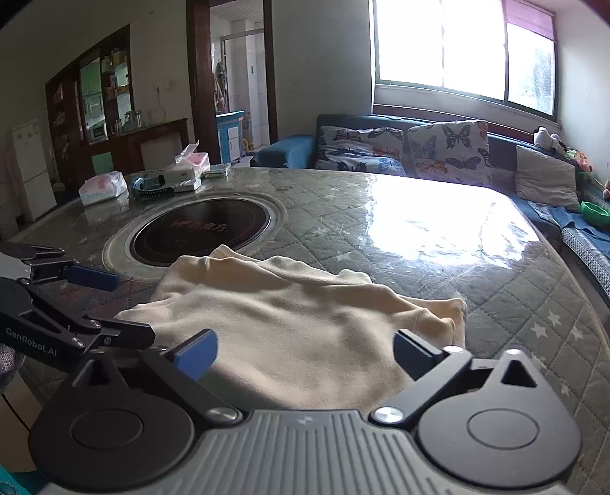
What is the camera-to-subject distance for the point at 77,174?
2.948 meters

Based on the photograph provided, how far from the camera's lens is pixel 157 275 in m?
0.323

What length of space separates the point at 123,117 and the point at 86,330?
10.137 feet

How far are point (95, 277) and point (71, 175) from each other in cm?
444.8

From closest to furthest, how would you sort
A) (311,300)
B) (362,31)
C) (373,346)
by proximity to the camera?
1. (373,346)
2. (311,300)
3. (362,31)

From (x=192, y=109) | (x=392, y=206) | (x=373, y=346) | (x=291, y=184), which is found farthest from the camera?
(x=192, y=109)

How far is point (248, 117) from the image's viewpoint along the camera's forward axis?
3830mm

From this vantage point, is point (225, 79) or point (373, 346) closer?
point (373, 346)

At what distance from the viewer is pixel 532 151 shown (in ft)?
4.747

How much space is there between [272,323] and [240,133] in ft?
12.418

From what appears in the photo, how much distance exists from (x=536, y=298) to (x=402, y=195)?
0.328m

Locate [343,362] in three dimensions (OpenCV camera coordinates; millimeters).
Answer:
(27, 70, 193)

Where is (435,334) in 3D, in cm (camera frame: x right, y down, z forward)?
(10.7, 5.7, 20.8)

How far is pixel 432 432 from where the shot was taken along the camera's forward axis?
4.3cm

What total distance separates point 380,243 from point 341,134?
1.727 metres

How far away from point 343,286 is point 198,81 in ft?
8.783

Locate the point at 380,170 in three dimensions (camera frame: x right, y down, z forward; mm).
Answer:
(471, -591, 1652)

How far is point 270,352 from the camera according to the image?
0.661 ft

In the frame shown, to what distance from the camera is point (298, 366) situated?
19.1cm

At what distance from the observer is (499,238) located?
0.371 meters

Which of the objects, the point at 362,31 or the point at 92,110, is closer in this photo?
the point at 362,31

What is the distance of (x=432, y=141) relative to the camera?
1668mm

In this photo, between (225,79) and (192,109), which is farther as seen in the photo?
(225,79)
